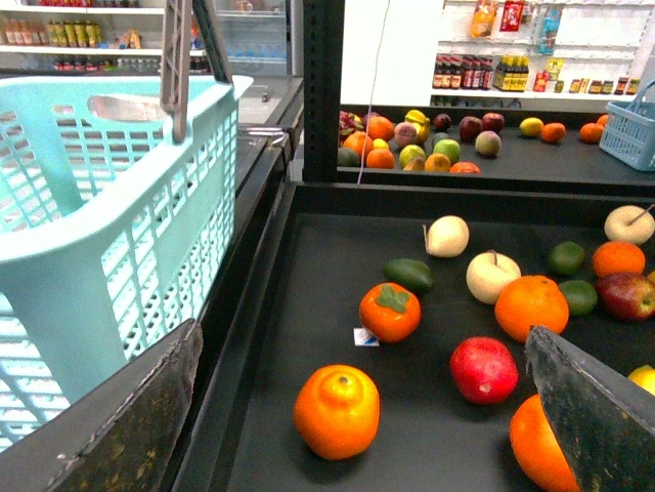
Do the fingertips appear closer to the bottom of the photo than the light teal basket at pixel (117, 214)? Yes.
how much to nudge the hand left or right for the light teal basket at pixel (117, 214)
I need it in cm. I'd say 10.9 centimeters to the left.
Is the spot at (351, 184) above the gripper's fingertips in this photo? Yes.
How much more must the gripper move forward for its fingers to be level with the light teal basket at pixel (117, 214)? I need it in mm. 101 millimeters ahead.
